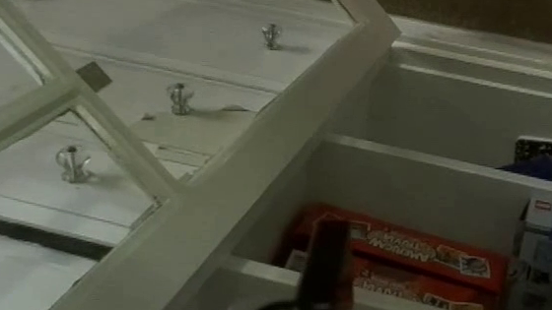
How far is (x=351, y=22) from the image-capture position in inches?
43.67

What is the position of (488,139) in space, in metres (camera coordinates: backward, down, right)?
(-1.190, -0.027, 0.359)

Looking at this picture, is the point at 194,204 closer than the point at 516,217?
Yes

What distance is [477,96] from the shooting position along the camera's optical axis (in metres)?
1.166

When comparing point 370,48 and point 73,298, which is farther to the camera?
point 370,48

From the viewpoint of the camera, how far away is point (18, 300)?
22.88 inches

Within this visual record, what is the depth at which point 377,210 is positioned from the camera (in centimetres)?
97.1

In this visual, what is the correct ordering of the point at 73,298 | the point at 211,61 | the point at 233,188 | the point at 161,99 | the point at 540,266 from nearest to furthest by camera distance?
the point at 73,298 < the point at 233,188 < the point at 540,266 < the point at 161,99 < the point at 211,61

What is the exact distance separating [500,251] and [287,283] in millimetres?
363

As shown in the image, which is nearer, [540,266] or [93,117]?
[93,117]

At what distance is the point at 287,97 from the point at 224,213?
22.4cm

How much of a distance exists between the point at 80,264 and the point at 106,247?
26 millimetres

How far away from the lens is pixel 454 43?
119.8 centimetres

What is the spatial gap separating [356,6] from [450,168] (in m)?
0.342

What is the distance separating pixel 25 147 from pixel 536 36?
835 millimetres

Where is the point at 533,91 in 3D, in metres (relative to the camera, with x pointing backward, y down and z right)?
(-1.125, -0.105, 0.417)

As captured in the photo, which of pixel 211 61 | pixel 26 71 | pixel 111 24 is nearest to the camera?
pixel 26 71

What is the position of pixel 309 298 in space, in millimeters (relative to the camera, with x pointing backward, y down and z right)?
(-127, 25, 6)

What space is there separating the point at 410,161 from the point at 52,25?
597 millimetres

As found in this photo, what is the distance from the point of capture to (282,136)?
806mm

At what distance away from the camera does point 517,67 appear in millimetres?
1138

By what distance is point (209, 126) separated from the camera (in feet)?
2.674

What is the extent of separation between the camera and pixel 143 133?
802mm
